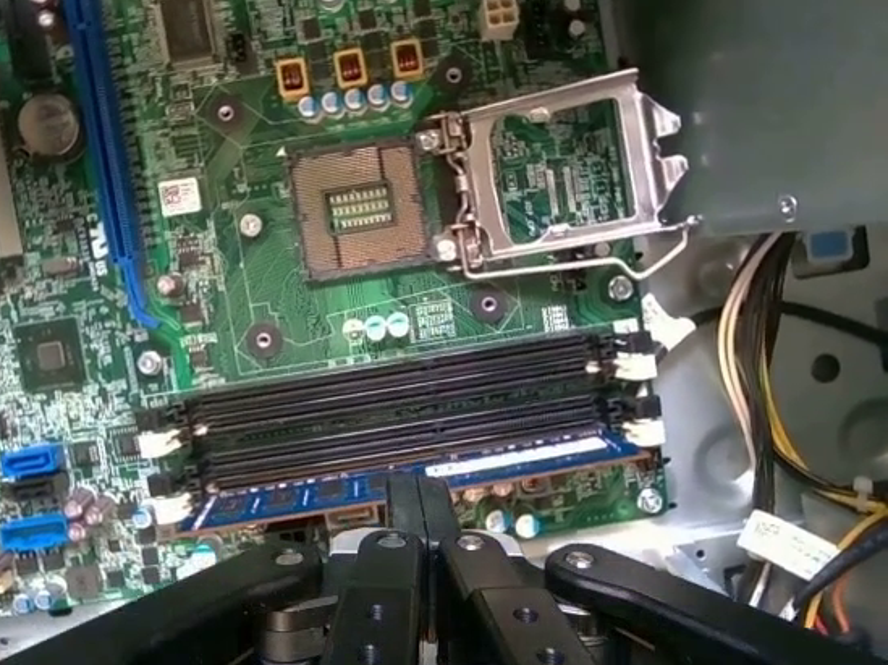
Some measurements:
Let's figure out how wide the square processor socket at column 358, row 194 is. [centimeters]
roughly 4.0 centimeters
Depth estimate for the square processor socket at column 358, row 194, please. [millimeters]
Around 208 millimeters.
